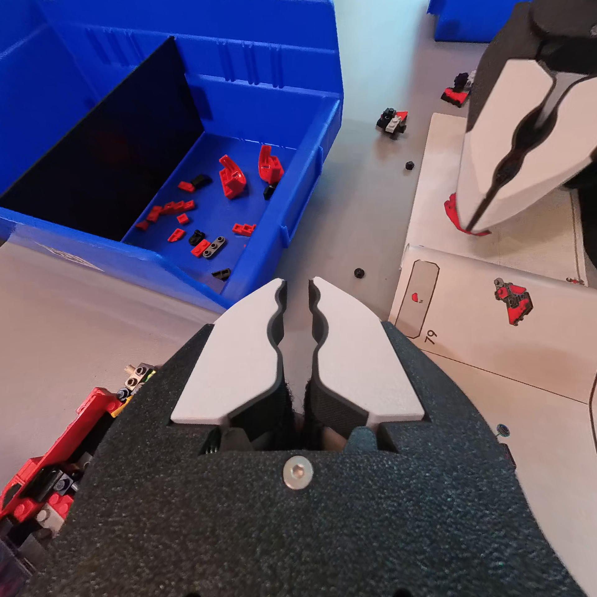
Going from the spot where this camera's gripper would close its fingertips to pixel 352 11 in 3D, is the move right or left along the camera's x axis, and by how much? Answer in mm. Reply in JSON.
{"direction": "right", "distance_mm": 80}

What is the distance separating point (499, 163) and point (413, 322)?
0.336 feet

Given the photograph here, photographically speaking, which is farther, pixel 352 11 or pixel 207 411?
pixel 352 11

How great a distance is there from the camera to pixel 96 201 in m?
0.190

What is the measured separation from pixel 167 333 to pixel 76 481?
0.092 m

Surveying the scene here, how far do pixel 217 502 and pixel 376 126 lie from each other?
32.4cm

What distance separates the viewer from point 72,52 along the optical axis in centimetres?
25.0

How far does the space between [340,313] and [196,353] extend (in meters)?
0.055

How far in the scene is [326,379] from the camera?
7.3cm

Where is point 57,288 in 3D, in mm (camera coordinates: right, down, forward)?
(-200, -9, 208)

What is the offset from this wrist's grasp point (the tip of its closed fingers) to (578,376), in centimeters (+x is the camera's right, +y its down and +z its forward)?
(16.6, 5.5, 0.4)

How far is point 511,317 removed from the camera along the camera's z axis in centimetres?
15.7

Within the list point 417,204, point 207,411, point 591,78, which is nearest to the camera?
point 207,411

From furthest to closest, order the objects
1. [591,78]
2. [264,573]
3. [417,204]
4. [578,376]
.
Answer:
[417,204]
[578,376]
[591,78]
[264,573]

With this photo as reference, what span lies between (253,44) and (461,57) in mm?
274

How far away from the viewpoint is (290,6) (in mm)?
169

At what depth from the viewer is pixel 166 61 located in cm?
20.9

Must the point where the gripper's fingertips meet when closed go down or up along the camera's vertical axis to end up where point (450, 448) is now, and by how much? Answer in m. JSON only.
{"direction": "down", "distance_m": 0.043}

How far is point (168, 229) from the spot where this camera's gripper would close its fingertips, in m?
0.149

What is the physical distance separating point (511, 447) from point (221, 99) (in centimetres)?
34.5

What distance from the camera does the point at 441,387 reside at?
71 millimetres

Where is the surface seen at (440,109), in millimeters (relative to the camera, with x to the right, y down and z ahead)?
(152, -203, 269)

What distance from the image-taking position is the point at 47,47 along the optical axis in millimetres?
237

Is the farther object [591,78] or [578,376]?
[578,376]

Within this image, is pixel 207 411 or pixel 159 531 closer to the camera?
pixel 159 531

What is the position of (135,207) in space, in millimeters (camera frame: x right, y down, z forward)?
(-144, -81, 221)

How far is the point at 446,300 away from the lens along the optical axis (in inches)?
6.50
